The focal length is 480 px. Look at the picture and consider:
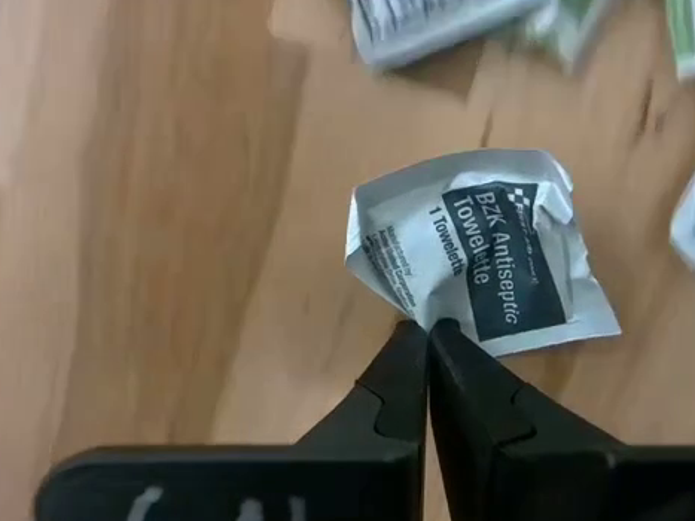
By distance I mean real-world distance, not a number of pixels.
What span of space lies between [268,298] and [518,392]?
0.182 ft

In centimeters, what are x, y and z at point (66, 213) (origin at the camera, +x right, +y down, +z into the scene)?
(-5.7, -1.0, 10.3)

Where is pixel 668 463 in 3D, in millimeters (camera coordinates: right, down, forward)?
(23, 15, 33)

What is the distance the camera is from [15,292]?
0.351 ft

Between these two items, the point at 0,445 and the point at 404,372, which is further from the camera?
the point at 0,445

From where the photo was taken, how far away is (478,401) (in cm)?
6.7

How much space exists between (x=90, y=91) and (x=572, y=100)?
95 mm

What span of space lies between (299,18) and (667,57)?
0.07m

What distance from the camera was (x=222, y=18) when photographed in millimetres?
94

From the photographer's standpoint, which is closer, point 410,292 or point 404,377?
point 404,377

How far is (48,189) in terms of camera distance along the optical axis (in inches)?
4.03

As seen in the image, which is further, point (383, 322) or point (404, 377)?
point (383, 322)

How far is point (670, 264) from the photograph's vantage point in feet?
0.32

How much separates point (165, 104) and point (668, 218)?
10.6 cm

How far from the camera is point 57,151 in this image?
101 millimetres

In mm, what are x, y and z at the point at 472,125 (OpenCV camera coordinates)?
(25, -27, 95)

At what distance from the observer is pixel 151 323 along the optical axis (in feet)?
0.35

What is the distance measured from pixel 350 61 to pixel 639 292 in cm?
7.8

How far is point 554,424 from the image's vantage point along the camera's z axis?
0.06m

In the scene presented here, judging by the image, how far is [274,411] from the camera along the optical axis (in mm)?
109
